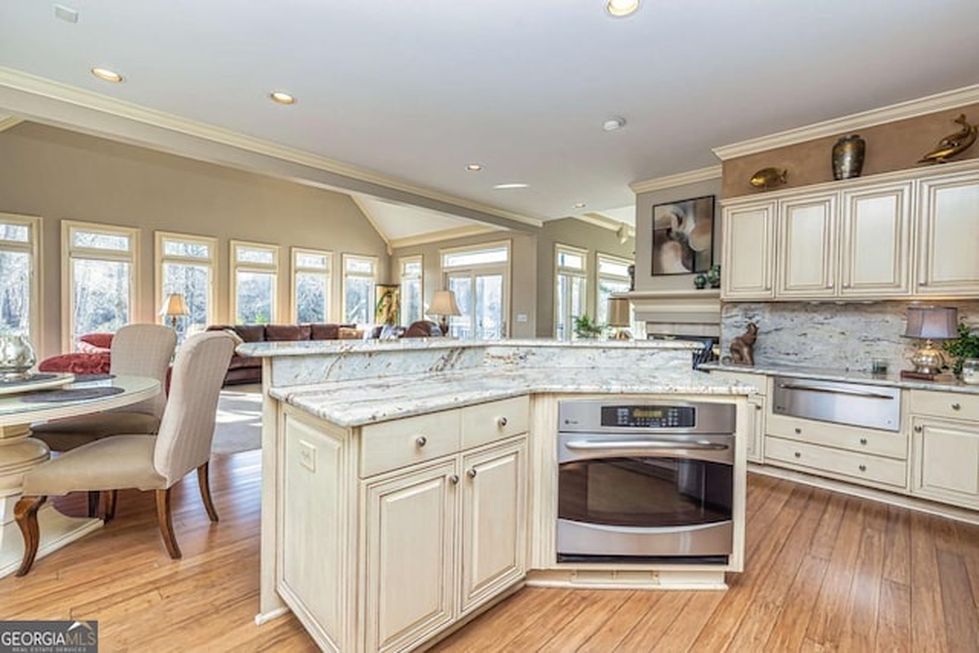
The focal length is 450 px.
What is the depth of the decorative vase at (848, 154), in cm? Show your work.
Endpoints: (848, 134), (848, 179)
Real span ≈ 32.4 cm
Apparent span = 179 − 134 = 45 px
Distance from the camera = focal length × real span / apparent span = 450 × 32.4 / 45 = 324.0 cm
